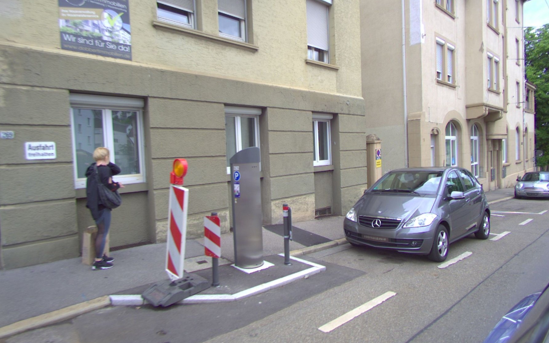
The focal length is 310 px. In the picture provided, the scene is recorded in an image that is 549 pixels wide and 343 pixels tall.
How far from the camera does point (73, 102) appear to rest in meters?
4.77

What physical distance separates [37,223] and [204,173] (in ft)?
8.92

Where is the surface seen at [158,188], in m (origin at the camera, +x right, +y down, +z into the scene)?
(-2.07, 0.29, 5.40)

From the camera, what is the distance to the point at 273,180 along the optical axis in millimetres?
7196

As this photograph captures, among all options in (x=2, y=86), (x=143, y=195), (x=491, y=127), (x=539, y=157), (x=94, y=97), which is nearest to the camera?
(x=2, y=86)

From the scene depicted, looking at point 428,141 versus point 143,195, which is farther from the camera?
point 428,141

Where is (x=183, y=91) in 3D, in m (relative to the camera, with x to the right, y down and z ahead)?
(-1.70, -1.44, 5.65)

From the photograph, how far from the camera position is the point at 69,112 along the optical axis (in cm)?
468

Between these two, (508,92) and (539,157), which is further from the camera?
(539,157)

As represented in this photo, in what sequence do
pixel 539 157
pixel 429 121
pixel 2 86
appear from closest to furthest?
pixel 2 86 → pixel 429 121 → pixel 539 157

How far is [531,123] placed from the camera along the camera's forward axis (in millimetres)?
27482

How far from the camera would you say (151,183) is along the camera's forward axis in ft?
17.8

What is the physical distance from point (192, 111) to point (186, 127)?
0.32 m

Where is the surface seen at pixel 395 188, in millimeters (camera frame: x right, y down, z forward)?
(2346, 313, 6000)

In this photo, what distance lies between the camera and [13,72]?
158 inches

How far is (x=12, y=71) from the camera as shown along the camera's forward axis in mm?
4006

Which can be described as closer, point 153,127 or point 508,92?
point 153,127

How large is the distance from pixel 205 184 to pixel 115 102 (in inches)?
82.8

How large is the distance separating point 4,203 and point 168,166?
90.5 inches

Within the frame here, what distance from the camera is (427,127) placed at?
13012mm

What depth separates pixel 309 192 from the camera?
26.3 feet

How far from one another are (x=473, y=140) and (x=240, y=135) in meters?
15.2

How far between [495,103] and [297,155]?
49.2ft
